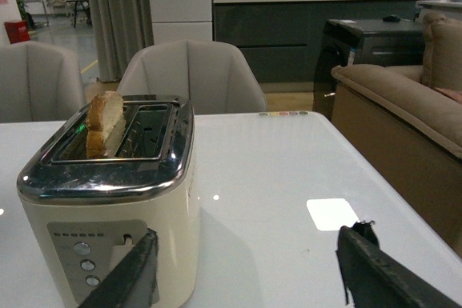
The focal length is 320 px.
The toaster at [111, 209] lies ahead of the gripper tips, along the gripper axis, by 12.5 cm.
To grasp the toaster at [111, 209], the jaws have to slide left.
